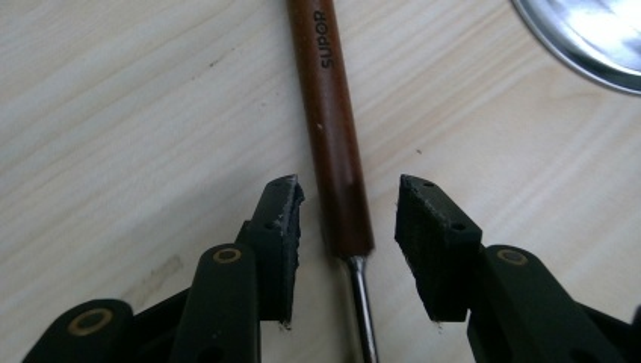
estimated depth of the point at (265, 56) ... 135mm
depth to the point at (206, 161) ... 132mm
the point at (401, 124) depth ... 137mm
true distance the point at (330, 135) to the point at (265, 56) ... 44mm
